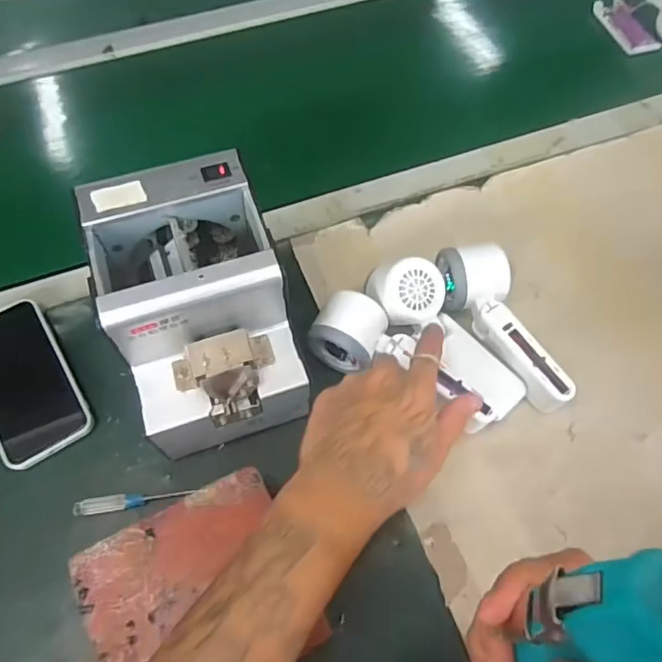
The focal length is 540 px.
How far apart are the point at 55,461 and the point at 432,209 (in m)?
0.425

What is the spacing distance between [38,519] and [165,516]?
0.125 metres

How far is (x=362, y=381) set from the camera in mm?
368

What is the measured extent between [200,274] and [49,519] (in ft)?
0.825

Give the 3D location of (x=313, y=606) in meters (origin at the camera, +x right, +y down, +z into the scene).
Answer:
(-0.010, 0.151, 0.297)

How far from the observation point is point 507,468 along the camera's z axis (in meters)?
0.453

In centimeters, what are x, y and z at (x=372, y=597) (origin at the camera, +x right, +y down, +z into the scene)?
(3.2, 20.2, 41.1)

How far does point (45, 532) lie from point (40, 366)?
5.39 inches

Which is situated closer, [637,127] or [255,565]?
[255,565]

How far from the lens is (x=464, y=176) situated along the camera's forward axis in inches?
23.69

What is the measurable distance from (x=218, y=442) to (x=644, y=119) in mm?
603

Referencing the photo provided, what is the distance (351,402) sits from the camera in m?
0.358

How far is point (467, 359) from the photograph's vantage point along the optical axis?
47.9 centimetres

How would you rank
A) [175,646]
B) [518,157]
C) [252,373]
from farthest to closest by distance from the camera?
[518,157] → [252,373] → [175,646]

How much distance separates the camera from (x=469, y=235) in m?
0.559

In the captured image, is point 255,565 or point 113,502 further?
point 113,502

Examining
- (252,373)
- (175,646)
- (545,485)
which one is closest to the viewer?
(175,646)

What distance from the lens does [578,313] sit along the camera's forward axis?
517mm

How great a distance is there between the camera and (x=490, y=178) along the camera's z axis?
1.931 ft

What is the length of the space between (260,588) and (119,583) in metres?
0.140

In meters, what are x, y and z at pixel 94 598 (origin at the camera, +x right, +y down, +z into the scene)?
(-0.161, 0.182, 0.369)

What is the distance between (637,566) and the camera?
0.589 feet

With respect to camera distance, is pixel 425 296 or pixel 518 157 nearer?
pixel 425 296
